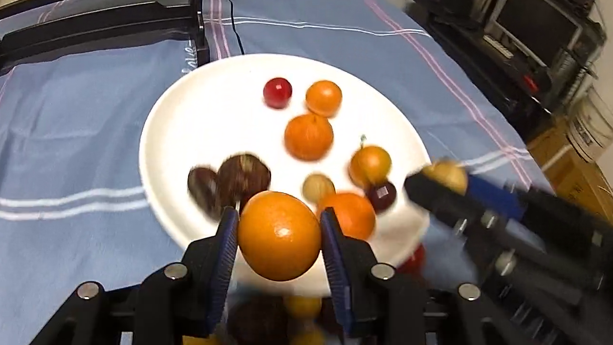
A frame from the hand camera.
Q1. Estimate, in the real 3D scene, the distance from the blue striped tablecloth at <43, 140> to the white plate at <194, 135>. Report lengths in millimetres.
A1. 167 millimetres.

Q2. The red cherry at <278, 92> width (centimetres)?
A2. 3 centimetres.

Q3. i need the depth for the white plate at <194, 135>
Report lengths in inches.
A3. 10 inches.

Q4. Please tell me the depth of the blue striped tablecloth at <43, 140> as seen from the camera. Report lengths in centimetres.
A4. 23 centimetres.

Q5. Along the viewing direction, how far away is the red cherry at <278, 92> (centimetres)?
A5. 29 centimetres.

